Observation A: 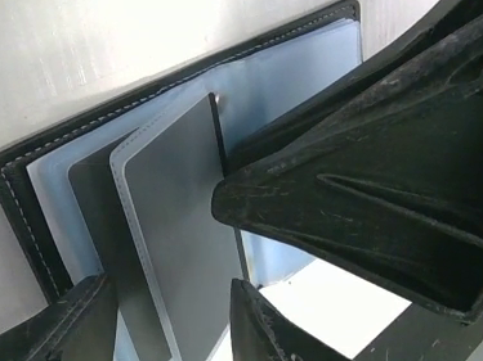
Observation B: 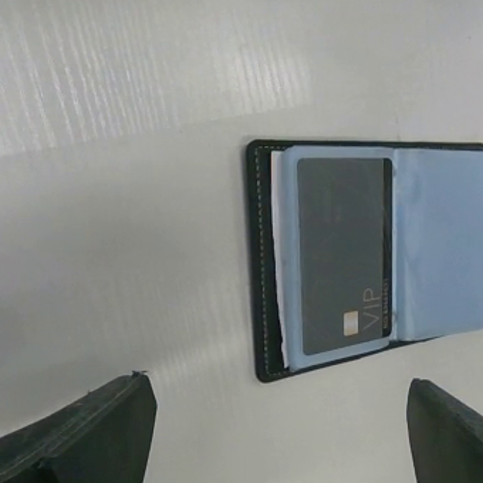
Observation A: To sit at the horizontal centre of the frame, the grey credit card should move right.
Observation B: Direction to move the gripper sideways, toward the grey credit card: right.
